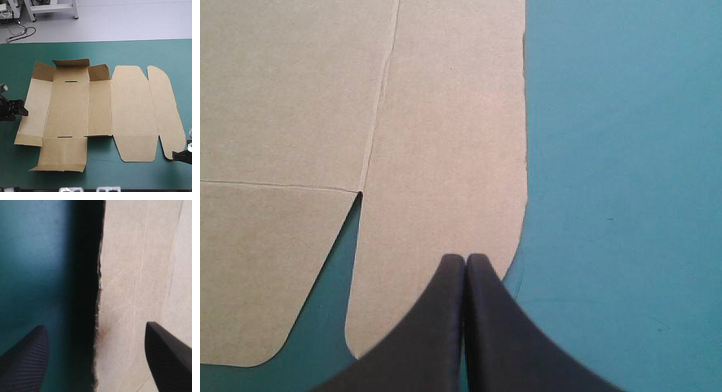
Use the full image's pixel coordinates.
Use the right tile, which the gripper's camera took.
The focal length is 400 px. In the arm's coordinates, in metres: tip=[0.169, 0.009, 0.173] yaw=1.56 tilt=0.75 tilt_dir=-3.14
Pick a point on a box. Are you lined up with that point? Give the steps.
Box: at (446, 122)
Where the gripper would land, going straight down: (462, 308)
Error right in the picture ≈ -0.012 m
Error up in the picture ≈ 0.113 m
Picture right, in the arm's axes = (cos(yaw), sin(yaw)) = (cos(1.56), sin(1.56)) = (0.011, 1.000)
Picture up, in the arm's axes = (-sin(yaw), cos(yaw)) = (-1.000, 0.011)
Move = error right × picture right + error up × picture up = -0.012 × (0.011, 1.000) + 0.113 × (-1.000, 0.011) = (-0.113, -0.011) m
Goal = tip + move = (0.169, 0.009) + (-0.113, -0.011) = (0.056, -0.002) m
Distance to move = √((-0.113)² + (-0.011)²) = 0.114 m
Lined up (within 0.02 m)? 0.114 ≥ 0.02, so no
